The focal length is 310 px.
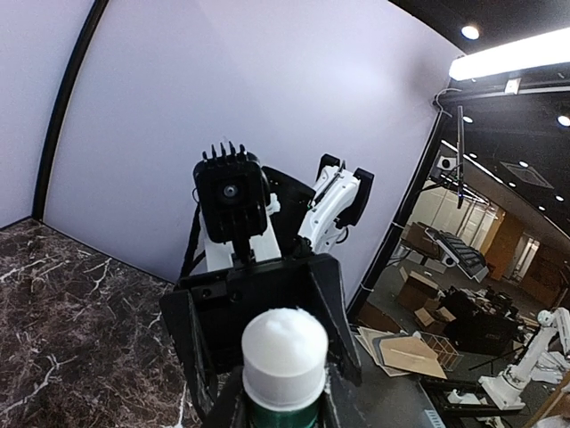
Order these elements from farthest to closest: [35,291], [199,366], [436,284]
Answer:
[436,284] > [35,291] > [199,366]

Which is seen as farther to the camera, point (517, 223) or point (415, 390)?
point (517, 223)

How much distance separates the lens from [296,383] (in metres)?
0.068

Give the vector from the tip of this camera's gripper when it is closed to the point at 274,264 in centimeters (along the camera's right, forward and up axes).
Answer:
(-0.4, 10.5, 2.2)

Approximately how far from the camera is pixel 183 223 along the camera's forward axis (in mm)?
792

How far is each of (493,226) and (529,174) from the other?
4.079 feet

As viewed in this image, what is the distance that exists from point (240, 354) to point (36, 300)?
1.721 ft

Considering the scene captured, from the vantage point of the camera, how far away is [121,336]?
499mm

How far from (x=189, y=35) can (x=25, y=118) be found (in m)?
0.479

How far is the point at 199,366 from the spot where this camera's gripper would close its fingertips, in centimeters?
5.9

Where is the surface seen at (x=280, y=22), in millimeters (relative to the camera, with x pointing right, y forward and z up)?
(9, 673, 489)

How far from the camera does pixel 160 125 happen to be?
728 mm

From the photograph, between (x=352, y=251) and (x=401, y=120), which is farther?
(x=352, y=251)

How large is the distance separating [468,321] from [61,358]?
358.8 centimetres

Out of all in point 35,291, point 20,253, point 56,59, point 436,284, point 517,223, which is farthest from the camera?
point 517,223

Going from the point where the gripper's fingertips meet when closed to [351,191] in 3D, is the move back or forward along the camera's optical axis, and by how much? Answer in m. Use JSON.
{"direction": "forward", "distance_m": 0.361}

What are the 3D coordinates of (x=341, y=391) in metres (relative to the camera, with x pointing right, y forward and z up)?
(0.017, 0.072, -0.048)

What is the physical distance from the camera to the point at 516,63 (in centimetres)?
39.9

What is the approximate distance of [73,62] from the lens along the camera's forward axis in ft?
2.126

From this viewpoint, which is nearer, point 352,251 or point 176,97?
point 176,97

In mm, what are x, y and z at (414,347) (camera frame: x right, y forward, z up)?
(431, 835, -414)

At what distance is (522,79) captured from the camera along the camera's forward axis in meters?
0.406

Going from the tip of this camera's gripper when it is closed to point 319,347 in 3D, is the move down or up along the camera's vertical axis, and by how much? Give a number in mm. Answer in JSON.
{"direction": "up", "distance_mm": 22}

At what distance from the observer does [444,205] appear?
15.412ft

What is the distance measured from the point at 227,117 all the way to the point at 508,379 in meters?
1.141

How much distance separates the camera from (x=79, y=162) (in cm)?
74.0

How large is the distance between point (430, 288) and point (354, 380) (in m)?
3.818
